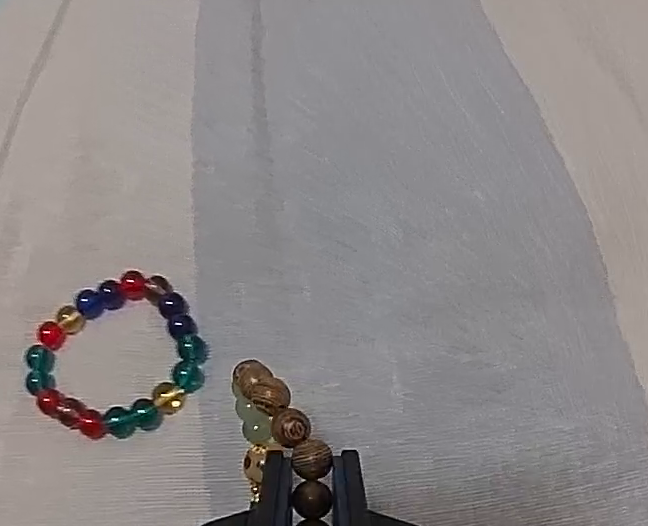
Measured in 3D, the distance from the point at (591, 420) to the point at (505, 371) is 3.3 cm.
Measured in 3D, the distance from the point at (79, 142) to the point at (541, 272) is 20.5 cm.
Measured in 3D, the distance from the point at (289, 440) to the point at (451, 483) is 7.7 cm.
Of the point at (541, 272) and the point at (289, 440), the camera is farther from the point at (541, 272).
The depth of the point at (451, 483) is 17.7 cm.
